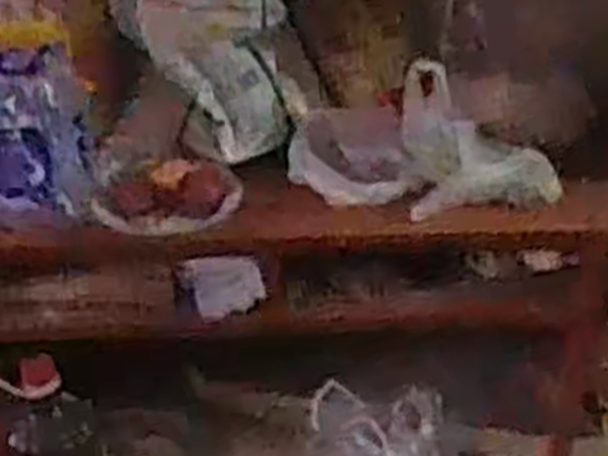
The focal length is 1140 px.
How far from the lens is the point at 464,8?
5.618 ft

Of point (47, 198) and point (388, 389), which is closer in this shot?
point (47, 198)

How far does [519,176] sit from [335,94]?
301 millimetres

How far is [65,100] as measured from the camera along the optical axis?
1.610 meters

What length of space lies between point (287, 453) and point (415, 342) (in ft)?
0.917

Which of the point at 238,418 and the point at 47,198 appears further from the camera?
the point at 238,418

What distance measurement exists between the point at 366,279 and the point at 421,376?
196mm

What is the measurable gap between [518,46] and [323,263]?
424mm

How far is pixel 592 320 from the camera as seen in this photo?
5.915 feet

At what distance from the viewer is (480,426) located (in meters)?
1.853

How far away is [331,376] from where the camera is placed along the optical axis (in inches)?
73.49

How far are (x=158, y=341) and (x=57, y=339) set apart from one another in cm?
16.2

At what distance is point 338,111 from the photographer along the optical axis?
1.748m

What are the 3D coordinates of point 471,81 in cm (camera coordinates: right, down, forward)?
(24.8, -21.8, 175.1)

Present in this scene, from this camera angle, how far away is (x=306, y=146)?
67.57 inches

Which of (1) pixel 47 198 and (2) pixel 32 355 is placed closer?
(1) pixel 47 198

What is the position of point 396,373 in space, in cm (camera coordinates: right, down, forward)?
(15.0, 23.6, 185.0)

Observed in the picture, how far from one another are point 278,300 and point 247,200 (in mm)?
154

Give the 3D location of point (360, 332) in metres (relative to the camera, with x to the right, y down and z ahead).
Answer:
(0.089, 0.166, 1.818)

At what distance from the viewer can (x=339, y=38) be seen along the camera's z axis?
1.722 m

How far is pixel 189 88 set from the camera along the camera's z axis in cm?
169.7
